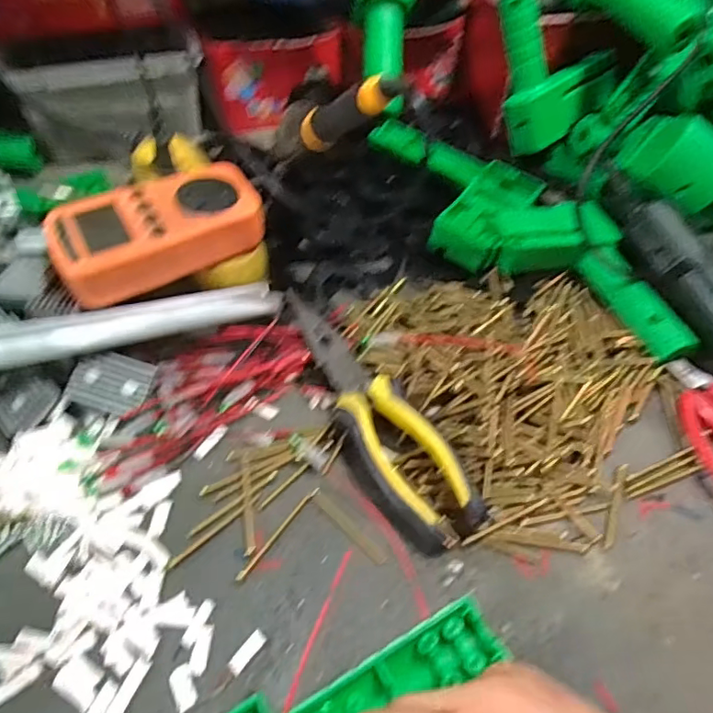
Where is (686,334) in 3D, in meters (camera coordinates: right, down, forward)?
(0.224, -0.015, 0.364)

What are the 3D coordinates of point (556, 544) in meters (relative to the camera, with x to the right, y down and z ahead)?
(0.109, 0.103, 0.292)

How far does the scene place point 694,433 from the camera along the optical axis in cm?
33.4

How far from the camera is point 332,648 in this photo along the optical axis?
26.3 cm

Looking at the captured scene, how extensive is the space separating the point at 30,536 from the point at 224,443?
0.110 m

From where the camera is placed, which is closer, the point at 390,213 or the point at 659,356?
the point at 659,356

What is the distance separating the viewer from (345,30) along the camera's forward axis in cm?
51.8

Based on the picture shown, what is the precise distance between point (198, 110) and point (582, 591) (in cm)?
50.8

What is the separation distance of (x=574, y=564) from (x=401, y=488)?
4.00 inches

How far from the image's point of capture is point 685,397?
1.149 ft

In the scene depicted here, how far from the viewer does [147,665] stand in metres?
0.251

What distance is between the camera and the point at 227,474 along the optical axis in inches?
12.37

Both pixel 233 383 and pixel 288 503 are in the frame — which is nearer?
pixel 288 503

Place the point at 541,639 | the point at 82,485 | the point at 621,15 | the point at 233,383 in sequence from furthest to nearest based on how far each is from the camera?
the point at 621,15
the point at 233,383
the point at 82,485
the point at 541,639

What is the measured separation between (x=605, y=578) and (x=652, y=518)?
0.052 meters

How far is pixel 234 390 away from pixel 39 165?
33.4 cm

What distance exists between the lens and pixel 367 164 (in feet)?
1.491

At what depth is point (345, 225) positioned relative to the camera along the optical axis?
0.440 metres

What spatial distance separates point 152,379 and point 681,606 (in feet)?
1.071

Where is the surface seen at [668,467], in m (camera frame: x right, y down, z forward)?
(0.194, 0.069, 0.334)

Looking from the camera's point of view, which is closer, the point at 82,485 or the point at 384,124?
the point at 82,485

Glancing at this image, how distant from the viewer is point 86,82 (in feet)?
1.496

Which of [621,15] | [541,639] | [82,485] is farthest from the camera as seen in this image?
[621,15]
